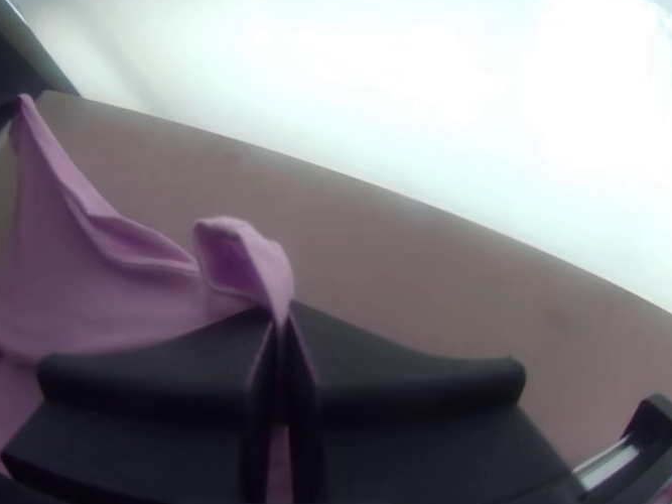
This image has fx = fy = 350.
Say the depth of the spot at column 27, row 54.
825 millimetres
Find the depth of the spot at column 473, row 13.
223 millimetres
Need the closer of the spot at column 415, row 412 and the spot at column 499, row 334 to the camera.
The spot at column 415, row 412
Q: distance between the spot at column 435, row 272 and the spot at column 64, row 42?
935 millimetres
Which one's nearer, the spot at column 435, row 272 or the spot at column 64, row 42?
The spot at column 435, row 272
